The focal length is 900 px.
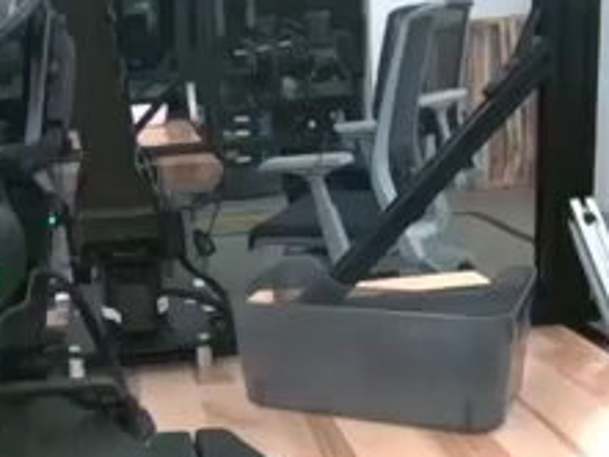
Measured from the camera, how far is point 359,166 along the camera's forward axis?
254.6cm

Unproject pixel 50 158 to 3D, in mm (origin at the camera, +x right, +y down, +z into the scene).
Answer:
(-92, -26, 317)

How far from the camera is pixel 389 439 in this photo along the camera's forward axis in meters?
0.60

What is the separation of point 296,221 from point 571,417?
2.00 m

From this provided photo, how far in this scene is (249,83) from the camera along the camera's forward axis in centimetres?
271.0

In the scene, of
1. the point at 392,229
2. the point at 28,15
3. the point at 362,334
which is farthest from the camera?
the point at 392,229

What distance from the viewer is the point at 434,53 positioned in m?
2.62

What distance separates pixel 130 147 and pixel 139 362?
0.19 m

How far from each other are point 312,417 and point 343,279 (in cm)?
16.0

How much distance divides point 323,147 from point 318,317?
191.7 cm

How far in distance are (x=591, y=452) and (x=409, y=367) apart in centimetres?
11.7

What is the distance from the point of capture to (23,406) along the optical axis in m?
0.33

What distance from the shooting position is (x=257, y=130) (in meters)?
2.63

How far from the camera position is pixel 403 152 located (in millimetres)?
2551

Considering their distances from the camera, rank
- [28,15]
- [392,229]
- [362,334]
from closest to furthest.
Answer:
1. [28,15]
2. [362,334]
3. [392,229]

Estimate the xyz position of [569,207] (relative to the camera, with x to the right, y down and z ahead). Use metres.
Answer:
(0.210, -0.015, 0.792)

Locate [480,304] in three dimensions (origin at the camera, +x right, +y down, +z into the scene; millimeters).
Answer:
(127, 58, 703)

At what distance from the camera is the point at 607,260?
76.9 centimetres

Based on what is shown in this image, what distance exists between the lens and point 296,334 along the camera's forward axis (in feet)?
2.05

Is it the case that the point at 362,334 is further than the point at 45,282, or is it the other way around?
the point at 362,334

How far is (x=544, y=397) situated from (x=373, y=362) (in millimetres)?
134

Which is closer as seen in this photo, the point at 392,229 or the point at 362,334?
the point at 362,334
